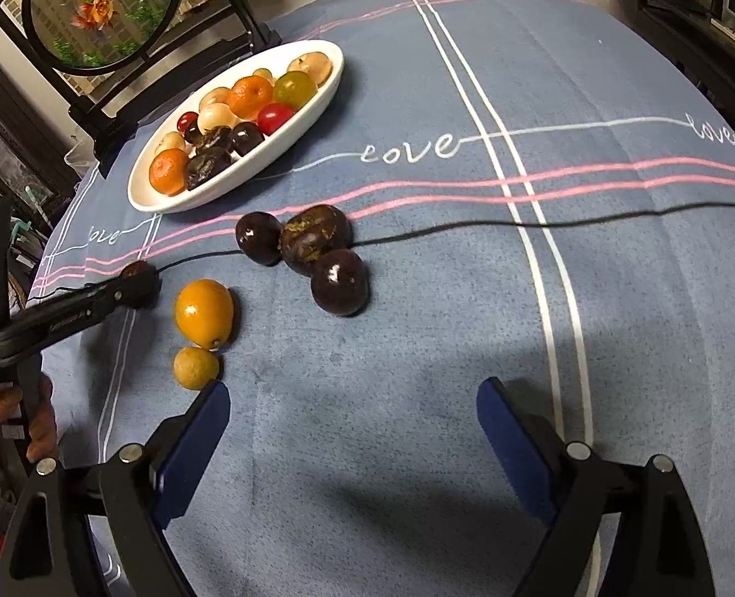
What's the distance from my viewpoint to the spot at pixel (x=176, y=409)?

Looking through the camera, the spot at pixel (x=176, y=409) is about 18.3 centimeters away.

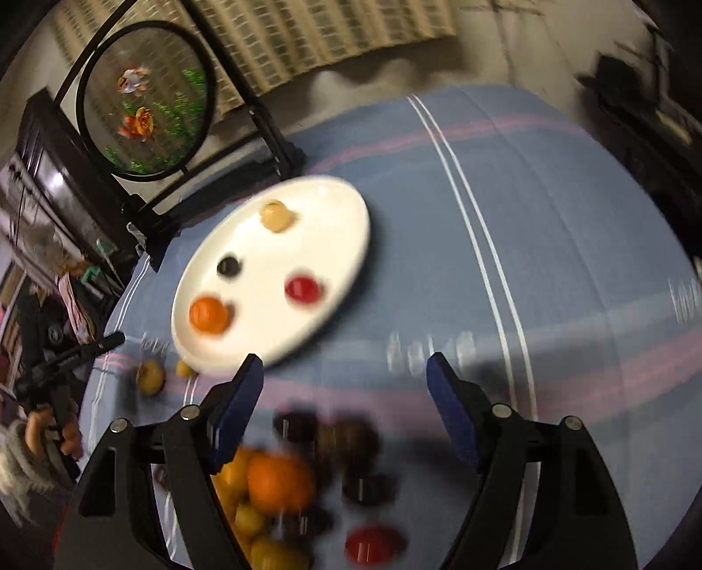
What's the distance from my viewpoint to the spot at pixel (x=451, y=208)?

Looking through the camera, the spot at pixel (x=451, y=208) is about 23.8 centimeters away.

